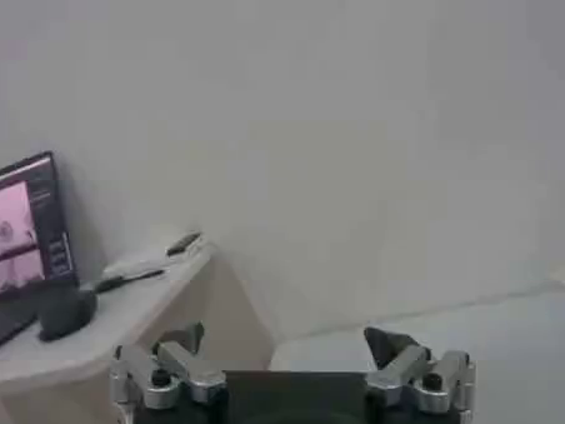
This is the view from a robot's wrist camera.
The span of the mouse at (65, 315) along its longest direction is 7.9 centimetres.
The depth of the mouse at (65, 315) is 52.1 centimetres.
